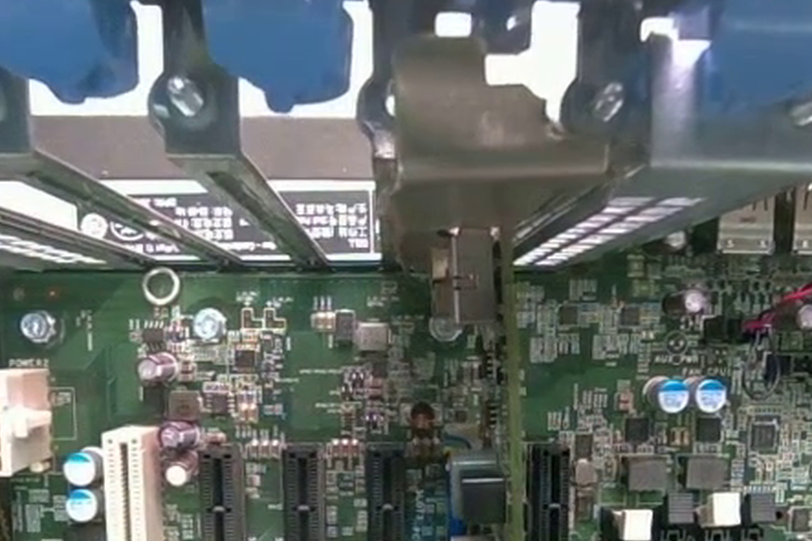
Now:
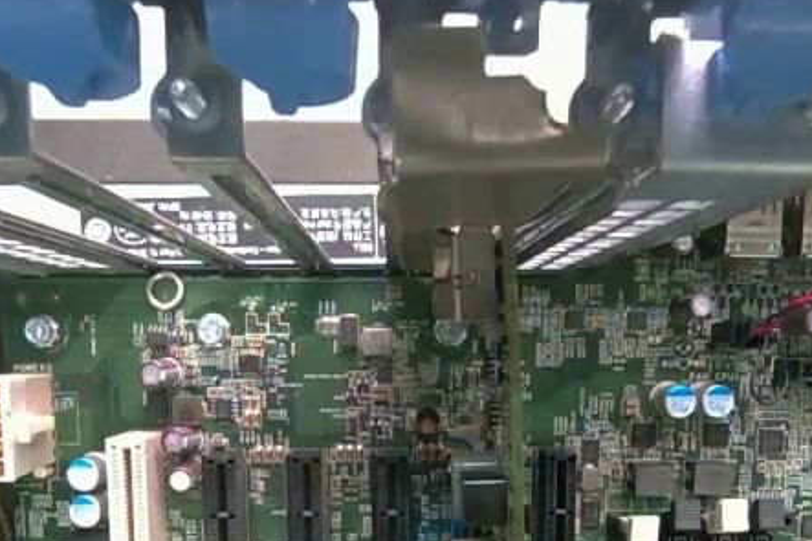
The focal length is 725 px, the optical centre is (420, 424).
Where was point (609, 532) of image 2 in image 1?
[603, 526]
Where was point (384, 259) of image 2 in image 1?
[379, 255]
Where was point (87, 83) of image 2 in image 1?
[85, 80]
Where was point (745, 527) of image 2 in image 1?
[736, 521]
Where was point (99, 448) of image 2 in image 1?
[96, 443]
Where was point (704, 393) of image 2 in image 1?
[697, 388]
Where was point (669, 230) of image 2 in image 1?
[661, 226]
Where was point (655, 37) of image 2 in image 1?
[645, 37]
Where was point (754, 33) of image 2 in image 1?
[741, 33]
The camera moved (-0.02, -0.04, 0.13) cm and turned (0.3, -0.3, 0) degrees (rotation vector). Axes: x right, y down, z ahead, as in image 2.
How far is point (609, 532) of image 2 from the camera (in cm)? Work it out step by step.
Same point in image 1: (603, 526)
Lens distortion: small
Without the rotation = (603, 526) rotated by (-0.3, 0.3, 0) degrees = (607, 530)
Parallax in x = 607 − 609 = -2 px, too small to triangulate
Estimated depth ≈ 18.5 cm
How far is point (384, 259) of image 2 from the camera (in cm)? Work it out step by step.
Same point in image 1: (379, 255)
Lens distortion: small
Without the rotation = (379, 255) rotated by (-0.3, 0.3, 0) degrees = (383, 259)
Parallax in x = 383 − 384 = -1 px, too small to triangulate
Estimated depth ≈ 16.7 cm
